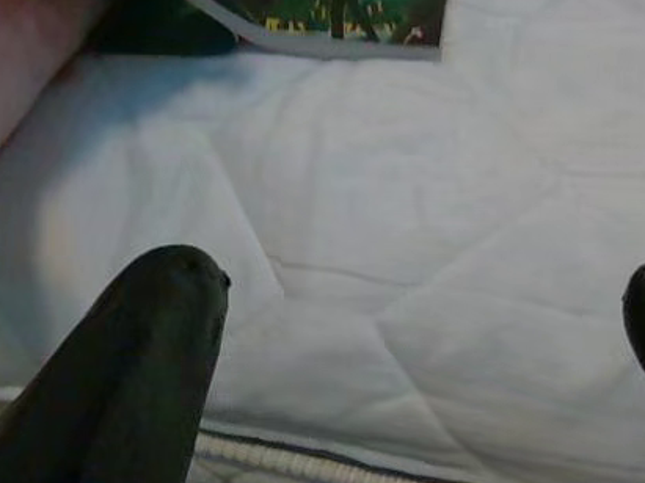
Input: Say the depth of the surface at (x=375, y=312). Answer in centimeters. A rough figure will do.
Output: 25 cm.
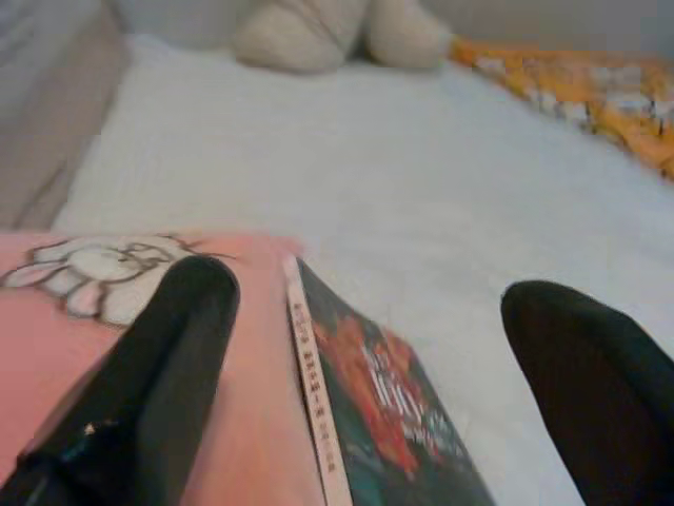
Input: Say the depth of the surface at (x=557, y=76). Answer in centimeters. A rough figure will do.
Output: 103 cm.
